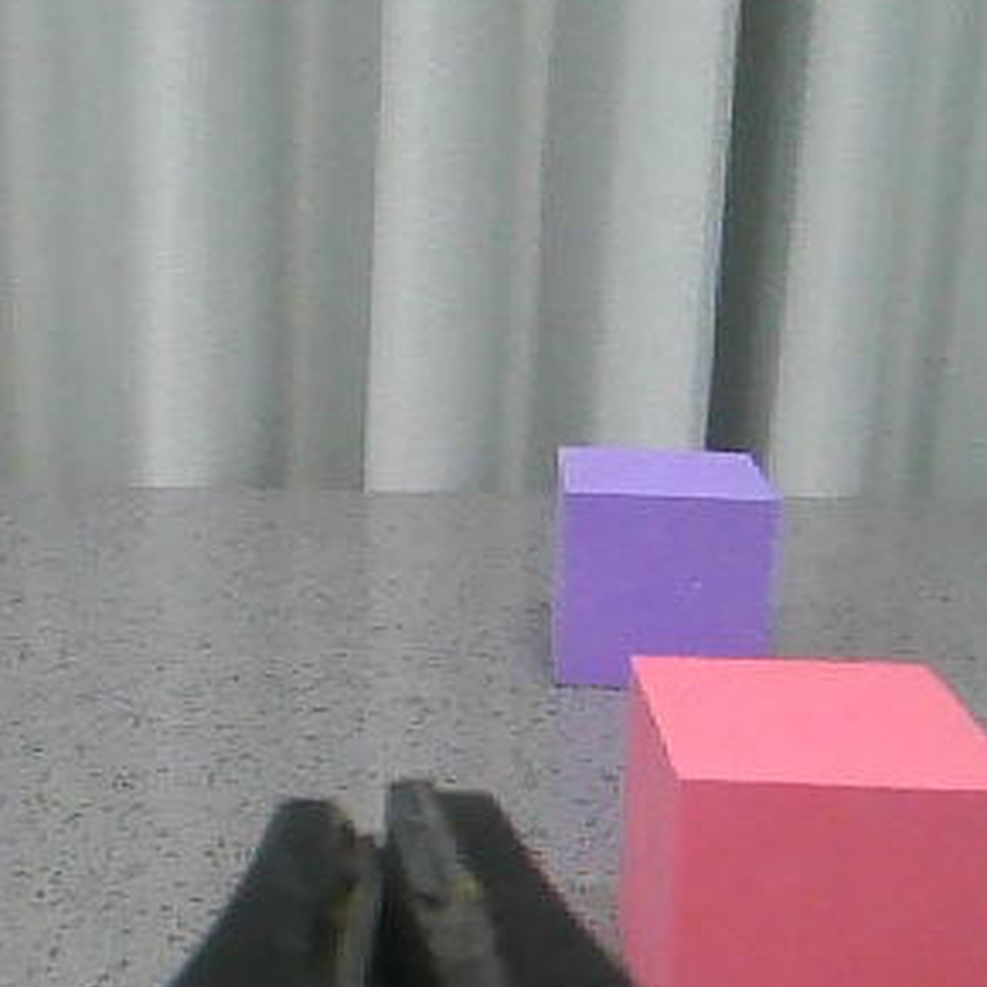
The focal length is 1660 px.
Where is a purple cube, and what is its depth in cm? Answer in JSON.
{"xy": [665, 532], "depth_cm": 47.9}
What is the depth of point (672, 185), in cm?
69.6
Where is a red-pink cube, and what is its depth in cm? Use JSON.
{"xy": [825, 815], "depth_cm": 28.5}
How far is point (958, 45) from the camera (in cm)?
70.8
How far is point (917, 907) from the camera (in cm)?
28.9
